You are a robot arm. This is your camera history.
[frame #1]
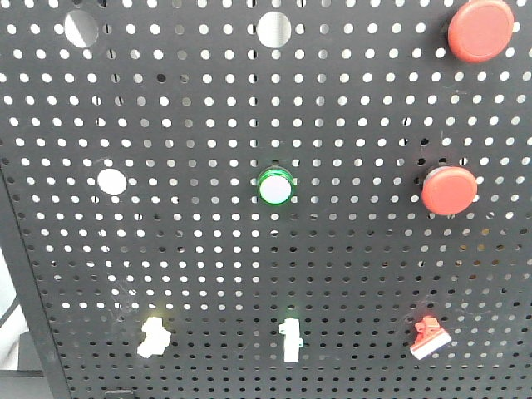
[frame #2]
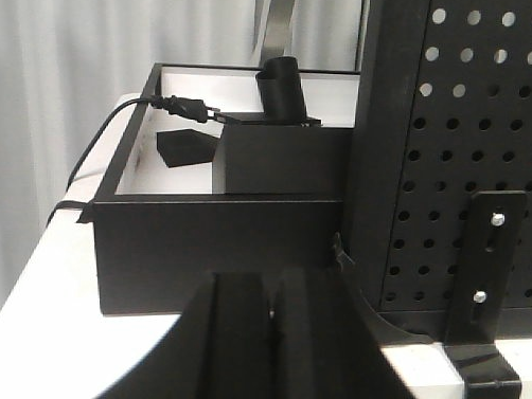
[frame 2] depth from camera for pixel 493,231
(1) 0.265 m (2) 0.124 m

1

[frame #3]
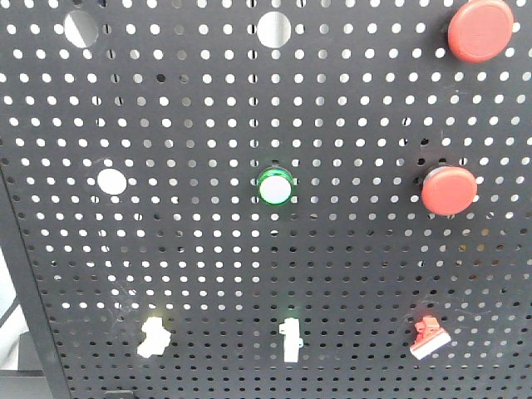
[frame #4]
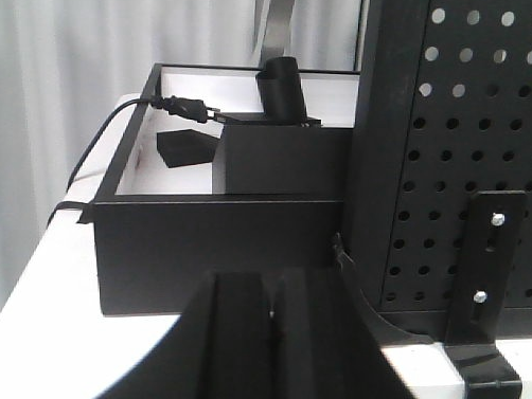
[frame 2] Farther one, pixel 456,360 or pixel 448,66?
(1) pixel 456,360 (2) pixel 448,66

1

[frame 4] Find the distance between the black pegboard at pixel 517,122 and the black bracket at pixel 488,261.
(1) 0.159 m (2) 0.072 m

2

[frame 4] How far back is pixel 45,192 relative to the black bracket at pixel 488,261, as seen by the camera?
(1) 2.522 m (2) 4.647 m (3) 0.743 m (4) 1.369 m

3

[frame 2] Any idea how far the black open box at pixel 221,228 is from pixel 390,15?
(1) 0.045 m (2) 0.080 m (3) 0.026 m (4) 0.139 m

4

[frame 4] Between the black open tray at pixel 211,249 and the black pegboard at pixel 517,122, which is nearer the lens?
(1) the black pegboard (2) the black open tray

1

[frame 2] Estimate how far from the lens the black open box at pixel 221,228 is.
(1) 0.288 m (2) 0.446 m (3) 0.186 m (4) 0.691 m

1

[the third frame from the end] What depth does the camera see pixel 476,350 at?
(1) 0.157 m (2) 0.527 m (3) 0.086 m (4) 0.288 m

4

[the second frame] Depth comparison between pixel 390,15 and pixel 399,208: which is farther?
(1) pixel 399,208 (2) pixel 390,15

1

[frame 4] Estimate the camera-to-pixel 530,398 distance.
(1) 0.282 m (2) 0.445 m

1

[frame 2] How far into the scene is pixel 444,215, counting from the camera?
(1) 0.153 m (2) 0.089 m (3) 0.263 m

3

